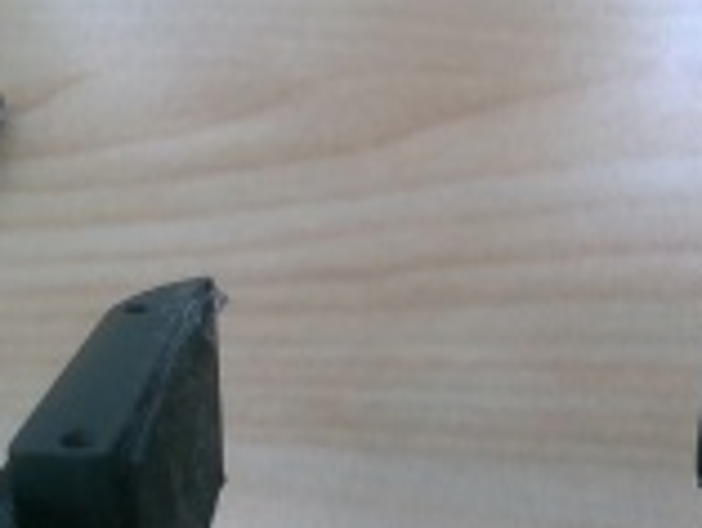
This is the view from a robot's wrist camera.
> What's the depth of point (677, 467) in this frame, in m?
Approx. 0.132m
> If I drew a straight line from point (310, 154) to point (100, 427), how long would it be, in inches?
Approx. 4.6in
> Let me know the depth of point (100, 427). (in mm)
Approx. 75mm
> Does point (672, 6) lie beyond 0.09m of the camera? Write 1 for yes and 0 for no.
1
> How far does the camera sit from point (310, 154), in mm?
Approx. 187mm
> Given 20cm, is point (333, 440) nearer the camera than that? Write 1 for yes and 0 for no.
1
